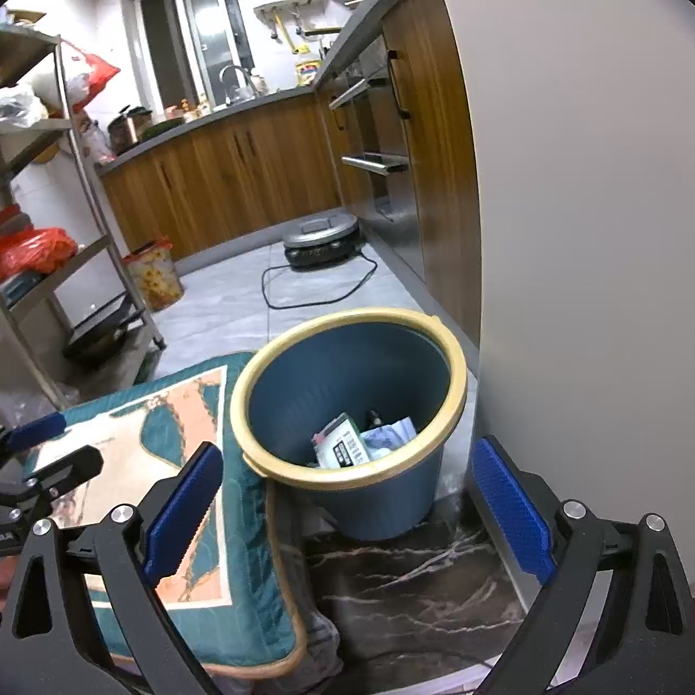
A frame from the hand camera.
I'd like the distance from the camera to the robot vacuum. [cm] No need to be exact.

Maybe 123 cm.

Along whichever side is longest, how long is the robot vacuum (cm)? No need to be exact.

It comes to about 32 cm.

